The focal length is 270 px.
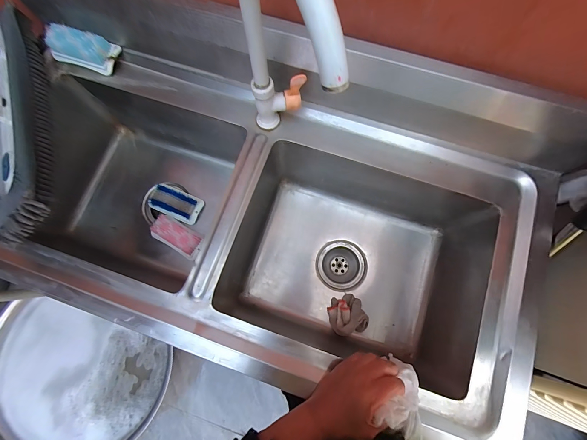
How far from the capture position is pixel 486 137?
1.525 ft

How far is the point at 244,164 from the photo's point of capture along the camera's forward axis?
1.549 feet

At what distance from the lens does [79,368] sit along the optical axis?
1005mm

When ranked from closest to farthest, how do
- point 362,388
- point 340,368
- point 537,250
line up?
1. point 362,388
2. point 340,368
3. point 537,250

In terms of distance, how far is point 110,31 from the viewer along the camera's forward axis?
0.514 m

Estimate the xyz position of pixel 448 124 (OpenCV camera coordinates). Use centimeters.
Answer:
(27.1, -16.6, 47.6)

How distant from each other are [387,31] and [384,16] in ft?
0.073

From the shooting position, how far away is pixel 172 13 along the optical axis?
0.419m

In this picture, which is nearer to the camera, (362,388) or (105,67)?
(362,388)

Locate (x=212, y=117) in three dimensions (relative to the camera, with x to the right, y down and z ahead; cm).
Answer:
(-15.5, -19.8, 52.4)

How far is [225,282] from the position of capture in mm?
479

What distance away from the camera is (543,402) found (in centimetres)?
48.6

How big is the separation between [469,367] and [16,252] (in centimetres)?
74.1

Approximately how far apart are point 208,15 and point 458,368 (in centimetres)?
65.7

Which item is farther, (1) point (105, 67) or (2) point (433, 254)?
(2) point (433, 254)

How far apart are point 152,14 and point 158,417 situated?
1.366 metres

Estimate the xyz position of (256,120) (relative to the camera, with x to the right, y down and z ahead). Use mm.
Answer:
(-68, -181, 494)

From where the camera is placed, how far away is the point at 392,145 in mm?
478

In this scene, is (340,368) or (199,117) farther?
(199,117)

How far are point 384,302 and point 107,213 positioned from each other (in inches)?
27.31

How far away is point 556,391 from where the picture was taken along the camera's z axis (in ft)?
1.502

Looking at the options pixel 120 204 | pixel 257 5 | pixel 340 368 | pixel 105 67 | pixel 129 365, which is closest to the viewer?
pixel 257 5

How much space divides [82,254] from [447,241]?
80.5cm
